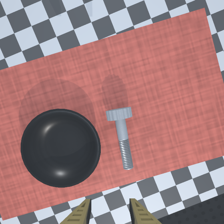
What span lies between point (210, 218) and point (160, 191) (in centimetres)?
117.0

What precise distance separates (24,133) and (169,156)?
22.6 cm

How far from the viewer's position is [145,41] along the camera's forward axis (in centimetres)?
25.3

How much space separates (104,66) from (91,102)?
0.061 meters

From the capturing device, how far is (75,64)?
255mm

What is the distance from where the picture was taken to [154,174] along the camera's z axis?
0.266 meters

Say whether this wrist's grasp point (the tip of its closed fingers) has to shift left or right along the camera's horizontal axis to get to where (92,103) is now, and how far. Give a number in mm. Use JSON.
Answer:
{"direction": "left", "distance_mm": 31}

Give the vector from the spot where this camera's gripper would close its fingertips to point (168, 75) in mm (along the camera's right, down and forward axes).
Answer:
(92, -132, 128)

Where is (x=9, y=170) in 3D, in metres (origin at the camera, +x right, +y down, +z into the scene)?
(-0.169, 0.096, 0.265)

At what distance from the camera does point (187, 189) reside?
0.269m

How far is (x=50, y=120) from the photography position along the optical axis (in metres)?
0.248

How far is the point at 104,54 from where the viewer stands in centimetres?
25.4

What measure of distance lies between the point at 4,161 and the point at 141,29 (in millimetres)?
306

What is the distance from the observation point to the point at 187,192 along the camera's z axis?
269mm

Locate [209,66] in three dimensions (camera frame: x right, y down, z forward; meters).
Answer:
(0.156, -0.073, 0.256)

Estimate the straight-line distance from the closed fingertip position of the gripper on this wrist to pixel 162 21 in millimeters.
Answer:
261

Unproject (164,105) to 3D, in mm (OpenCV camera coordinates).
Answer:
(85, -11, 260)

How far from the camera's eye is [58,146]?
259 mm

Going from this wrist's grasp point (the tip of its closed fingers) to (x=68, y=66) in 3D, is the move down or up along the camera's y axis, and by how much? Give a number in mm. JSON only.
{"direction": "up", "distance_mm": 147}

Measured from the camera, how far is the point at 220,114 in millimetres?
261

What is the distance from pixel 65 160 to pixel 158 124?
6.35 inches

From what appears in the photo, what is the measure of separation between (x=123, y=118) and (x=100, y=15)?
0.165 m
